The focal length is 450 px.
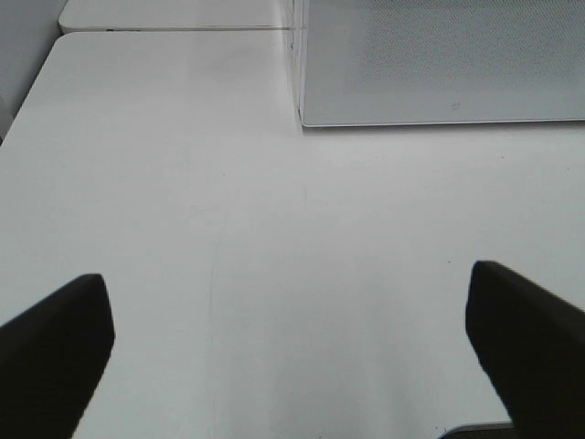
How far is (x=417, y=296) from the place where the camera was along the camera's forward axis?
408 millimetres

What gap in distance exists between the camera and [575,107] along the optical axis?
54.6 centimetres

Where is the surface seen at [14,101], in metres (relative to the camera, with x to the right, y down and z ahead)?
(-0.360, -0.127, 0.592)

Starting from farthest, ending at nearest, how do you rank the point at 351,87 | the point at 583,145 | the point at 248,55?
the point at 248,55 > the point at 583,145 > the point at 351,87

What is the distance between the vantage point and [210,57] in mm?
670

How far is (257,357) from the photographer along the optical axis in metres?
0.371

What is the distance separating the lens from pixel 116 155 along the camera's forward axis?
1.736 feet

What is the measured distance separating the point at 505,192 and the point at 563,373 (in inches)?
17.63

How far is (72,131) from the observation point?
0.559 meters

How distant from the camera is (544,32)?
467mm

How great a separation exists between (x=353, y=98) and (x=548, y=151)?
240 millimetres

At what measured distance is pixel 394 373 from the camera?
363 millimetres

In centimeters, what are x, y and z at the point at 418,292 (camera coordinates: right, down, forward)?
(11.6, 8.4, 41.2)

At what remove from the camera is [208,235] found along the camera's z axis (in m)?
0.453

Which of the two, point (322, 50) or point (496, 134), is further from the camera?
point (496, 134)

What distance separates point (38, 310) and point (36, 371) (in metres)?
0.013

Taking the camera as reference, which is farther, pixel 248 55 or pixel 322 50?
pixel 248 55

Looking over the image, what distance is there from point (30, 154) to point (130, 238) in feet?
0.620

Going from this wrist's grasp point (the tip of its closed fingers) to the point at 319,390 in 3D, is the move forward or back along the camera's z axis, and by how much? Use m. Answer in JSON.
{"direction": "forward", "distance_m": 0.233}

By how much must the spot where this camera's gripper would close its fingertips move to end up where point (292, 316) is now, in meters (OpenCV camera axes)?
(0.002, 0.071, 0.274)

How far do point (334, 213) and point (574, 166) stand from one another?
0.286 meters

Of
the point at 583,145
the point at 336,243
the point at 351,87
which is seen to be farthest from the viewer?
the point at 583,145

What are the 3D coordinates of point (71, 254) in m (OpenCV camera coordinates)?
(-0.211, 0.053, 0.437)

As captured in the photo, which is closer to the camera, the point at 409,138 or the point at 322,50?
the point at 322,50

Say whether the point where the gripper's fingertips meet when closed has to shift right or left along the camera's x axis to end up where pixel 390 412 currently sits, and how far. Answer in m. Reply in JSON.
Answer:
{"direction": "right", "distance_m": 0.075}

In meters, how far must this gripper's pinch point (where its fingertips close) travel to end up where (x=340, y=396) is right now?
0.263

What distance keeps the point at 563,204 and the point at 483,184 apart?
3.21 inches
